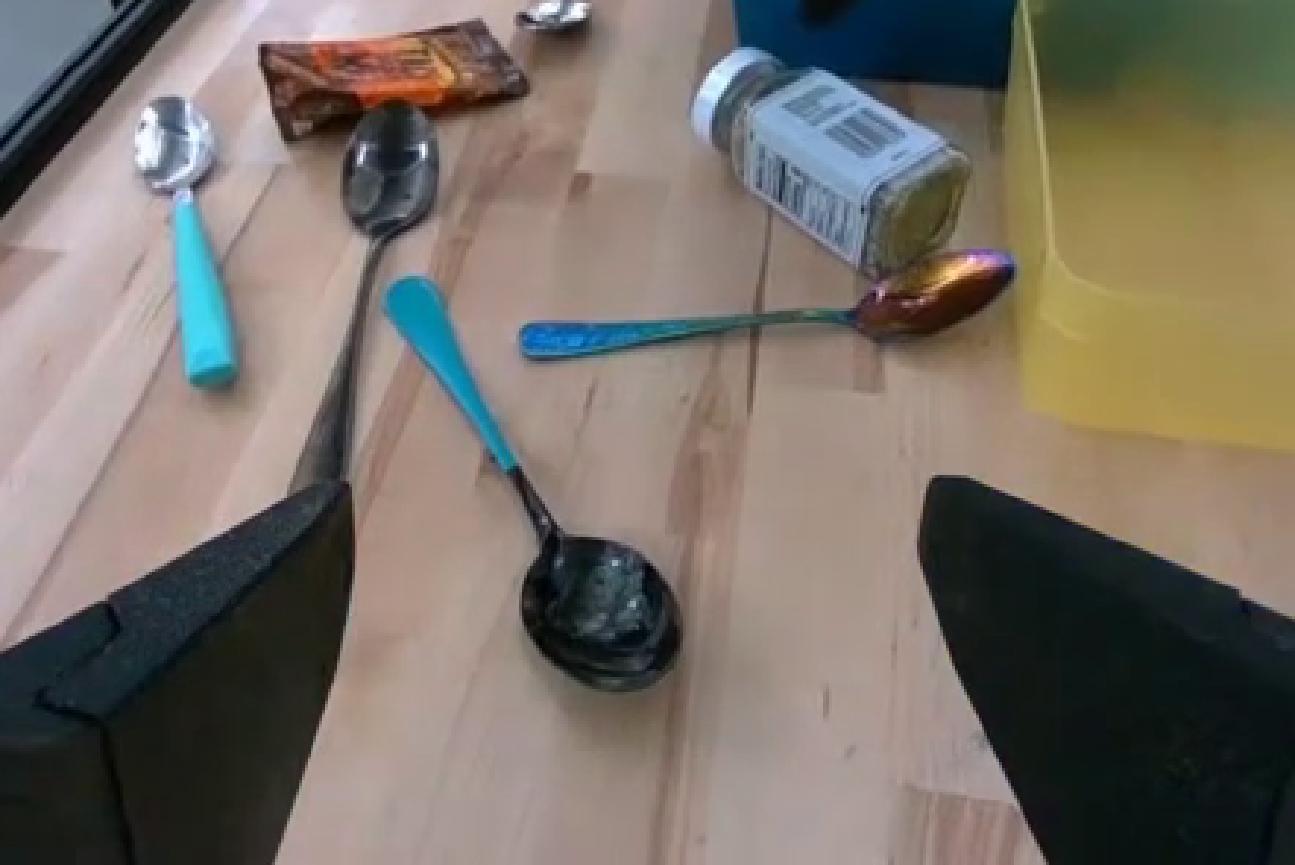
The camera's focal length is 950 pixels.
How far should the jaws open to grab the small jar seen at (842, 162)?
[a] 53 mm
[b] 106 mm
[c] 211 mm
[d] 421 mm
Answer:
[a]
Give me the longest visible dimension of the small jar seen at (842, 162).
[a] 114 mm
[b] 58 mm
Answer:
[a]
The small jar seen at (842, 162) or the brown snack packet seen at (443, 65): which one is farther away from the camera?
[a] the brown snack packet
[b] the small jar
Answer:
[a]
